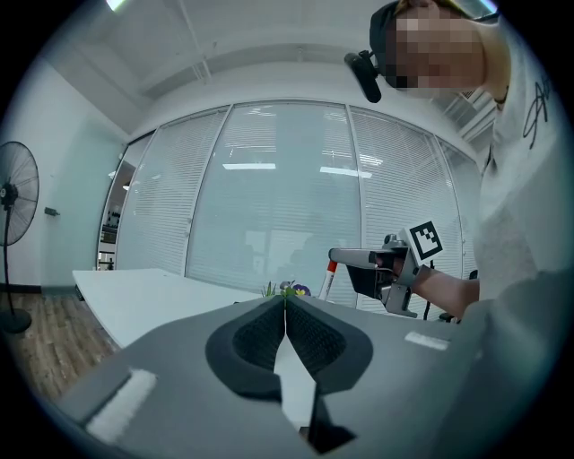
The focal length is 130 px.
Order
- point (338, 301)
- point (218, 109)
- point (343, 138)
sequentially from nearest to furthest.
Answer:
point (338, 301) → point (343, 138) → point (218, 109)

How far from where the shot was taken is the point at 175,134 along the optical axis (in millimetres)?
1027

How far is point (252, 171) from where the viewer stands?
0.851 metres

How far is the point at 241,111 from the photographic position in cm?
100.0

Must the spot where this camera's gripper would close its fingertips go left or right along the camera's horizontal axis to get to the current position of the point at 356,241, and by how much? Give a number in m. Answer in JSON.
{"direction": "right", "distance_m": 0.392}

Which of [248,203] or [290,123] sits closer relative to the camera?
[248,203]

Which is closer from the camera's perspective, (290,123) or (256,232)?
(256,232)

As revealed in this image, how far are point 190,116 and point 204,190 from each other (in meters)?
1.133

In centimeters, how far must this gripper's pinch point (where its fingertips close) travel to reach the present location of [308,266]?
64.3

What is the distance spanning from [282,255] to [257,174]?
21.50 inches

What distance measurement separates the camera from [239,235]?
77.7cm

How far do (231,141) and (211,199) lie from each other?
0.512m

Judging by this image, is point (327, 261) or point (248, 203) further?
point (248, 203)

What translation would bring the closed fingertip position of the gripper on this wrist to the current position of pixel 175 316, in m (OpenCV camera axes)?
(-0.360, 0.226, 0.196)

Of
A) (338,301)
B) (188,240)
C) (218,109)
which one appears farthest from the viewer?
(218,109)

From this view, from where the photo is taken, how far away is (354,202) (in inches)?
30.56

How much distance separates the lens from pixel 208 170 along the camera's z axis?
88.1 centimetres

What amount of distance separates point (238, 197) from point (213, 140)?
61.8 cm

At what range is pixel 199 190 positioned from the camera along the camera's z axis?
0.843m

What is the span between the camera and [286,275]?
0.721 meters

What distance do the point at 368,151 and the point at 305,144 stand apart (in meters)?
0.479

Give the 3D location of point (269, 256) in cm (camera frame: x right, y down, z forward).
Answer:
(-10.1, 16.0, 74.5)

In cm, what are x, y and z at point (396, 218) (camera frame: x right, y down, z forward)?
(72.2, -6.7, 75.2)

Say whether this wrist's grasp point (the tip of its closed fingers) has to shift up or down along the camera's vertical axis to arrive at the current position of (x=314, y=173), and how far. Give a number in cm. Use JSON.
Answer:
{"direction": "up", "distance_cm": 40.6}

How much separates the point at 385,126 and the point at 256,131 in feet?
3.808

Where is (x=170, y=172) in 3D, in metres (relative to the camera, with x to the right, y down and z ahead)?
(-1.019, -0.489, 0.916)

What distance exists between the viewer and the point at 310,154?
0.853m
